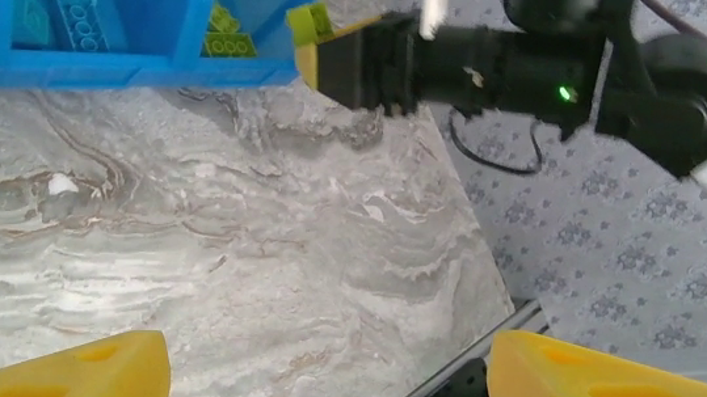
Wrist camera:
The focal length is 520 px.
the blue brick at <80, 30> distance (gripper tips) ... 0.439 m
